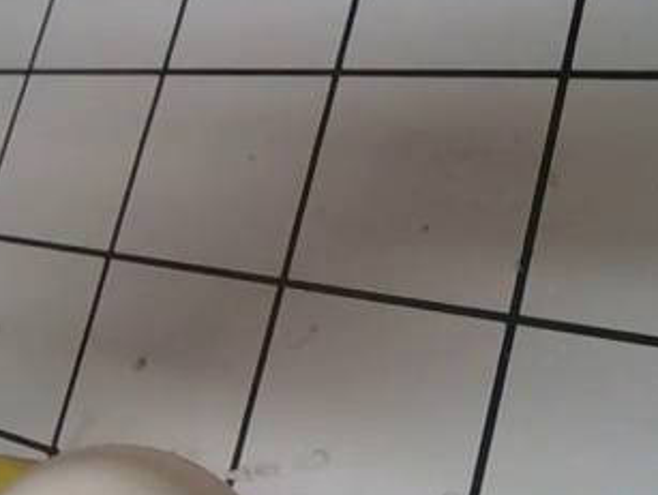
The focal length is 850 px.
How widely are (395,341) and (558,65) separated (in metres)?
0.127

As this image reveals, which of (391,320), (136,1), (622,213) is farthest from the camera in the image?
(136,1)

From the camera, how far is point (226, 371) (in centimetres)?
36.8

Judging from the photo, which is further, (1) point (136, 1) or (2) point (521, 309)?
(1) point (136, 1)

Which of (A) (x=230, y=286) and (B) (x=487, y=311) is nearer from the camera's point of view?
(B) (x=487, y=311)

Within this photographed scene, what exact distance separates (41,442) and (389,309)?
18.4 centimetres

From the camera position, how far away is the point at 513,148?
0.349 m

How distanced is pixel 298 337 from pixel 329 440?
4.6 centimetres

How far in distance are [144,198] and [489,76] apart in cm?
17.2

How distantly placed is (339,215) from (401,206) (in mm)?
28

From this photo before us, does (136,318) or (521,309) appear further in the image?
(136,318)

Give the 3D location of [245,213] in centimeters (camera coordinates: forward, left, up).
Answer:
(39.0, 3.9, 1.6)

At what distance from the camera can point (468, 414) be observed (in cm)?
32.2

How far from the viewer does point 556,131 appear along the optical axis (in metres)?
0.344

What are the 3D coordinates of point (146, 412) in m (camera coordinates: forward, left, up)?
(0.378, 0.083, -0.075)

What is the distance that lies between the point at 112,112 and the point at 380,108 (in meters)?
0.152

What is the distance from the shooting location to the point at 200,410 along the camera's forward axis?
1.204 ft

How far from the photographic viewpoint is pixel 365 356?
345 mm

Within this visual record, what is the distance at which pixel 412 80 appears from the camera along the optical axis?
1.234 feet

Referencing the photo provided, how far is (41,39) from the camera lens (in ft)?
1.595

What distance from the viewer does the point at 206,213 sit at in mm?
399

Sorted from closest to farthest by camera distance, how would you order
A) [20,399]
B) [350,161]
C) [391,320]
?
[391,320] → [350,161] → [20,399]

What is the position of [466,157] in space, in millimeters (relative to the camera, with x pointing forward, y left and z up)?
(355, -55, 36)
